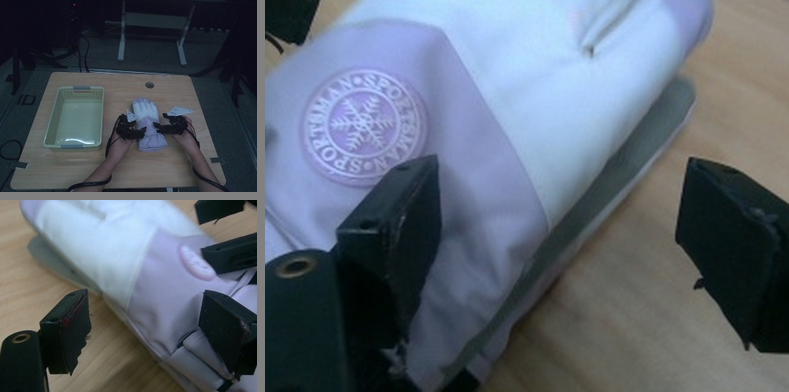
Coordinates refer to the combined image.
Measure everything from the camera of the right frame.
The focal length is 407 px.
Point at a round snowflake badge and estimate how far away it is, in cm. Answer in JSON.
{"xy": [367, 123], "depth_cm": 8.1}
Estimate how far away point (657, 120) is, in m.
0.159
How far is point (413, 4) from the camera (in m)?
0.097
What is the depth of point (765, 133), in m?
0.182
